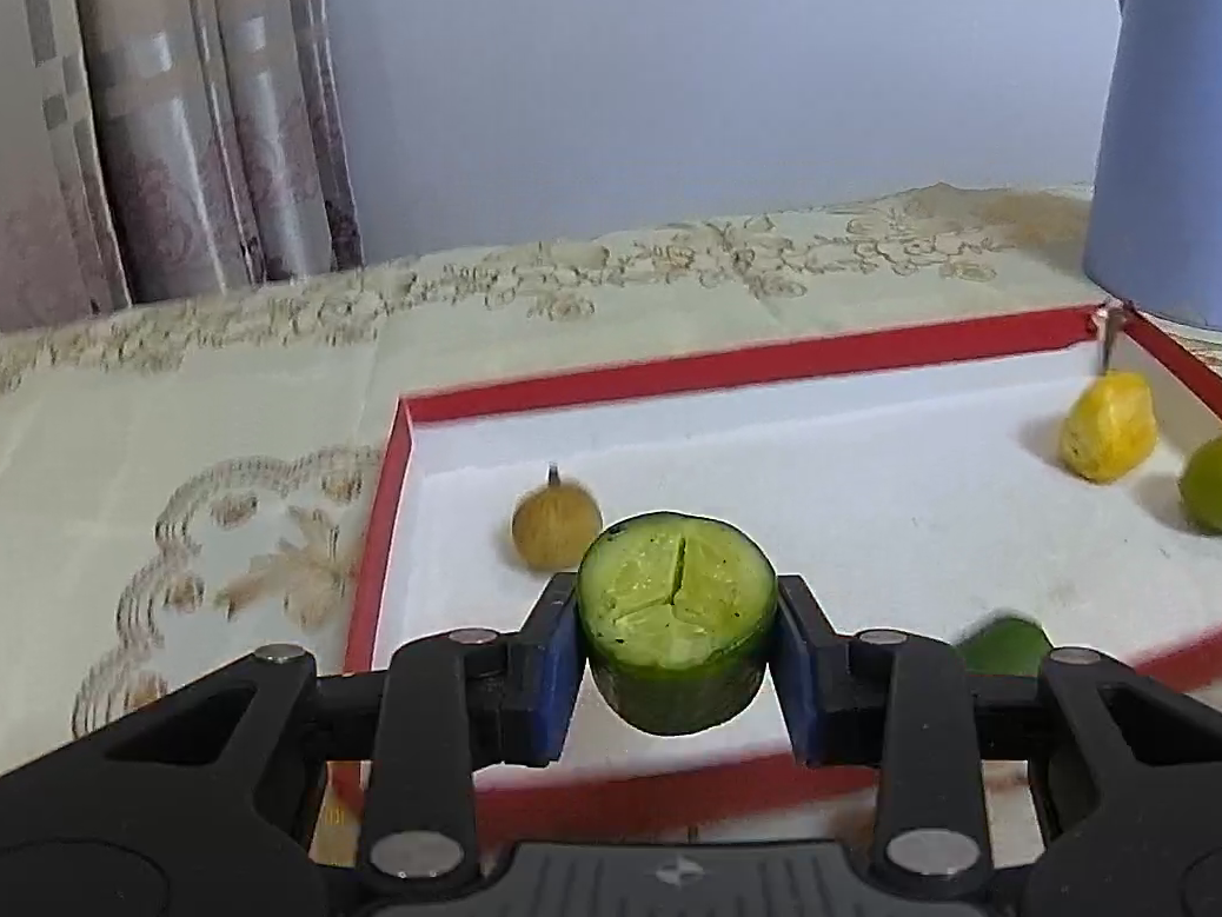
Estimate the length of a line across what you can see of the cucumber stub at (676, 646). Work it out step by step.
Physical span ≈ 3.6 cm
Edges: (676, 513), (676, 733)
Apparent span = 733 - 513 = 220 px
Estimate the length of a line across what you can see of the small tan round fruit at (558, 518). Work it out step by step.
Physical span ≈ 3.1 cm
Edges: (526, 564), (581, 486)
Apparent span = √((581 - 526)² + (564 - 486)²) = 95 px
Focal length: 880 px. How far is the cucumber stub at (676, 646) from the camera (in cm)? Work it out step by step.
Distance from the camera = focal length × physical span / apparent span = 880 × 3.6 / 220 = 14.4 cm
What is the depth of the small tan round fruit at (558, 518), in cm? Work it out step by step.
Distance from the camera = focal length × physical span / apparent span = 880 × 3.1 / 95 = 28.7 cm
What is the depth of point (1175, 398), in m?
0.335
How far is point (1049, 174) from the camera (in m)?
1.101
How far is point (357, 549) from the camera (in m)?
0.308
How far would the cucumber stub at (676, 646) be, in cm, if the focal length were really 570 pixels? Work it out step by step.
Distance from the camera = focal length × physical span / apparent span = 570 × 3.6 / 220 = 9.3 cm
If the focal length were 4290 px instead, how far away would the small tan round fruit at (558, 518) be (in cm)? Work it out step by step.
Distance from the camera = focal length × physical span / apparent span = 4290 × 3.1 / 95 = 140.0 cm
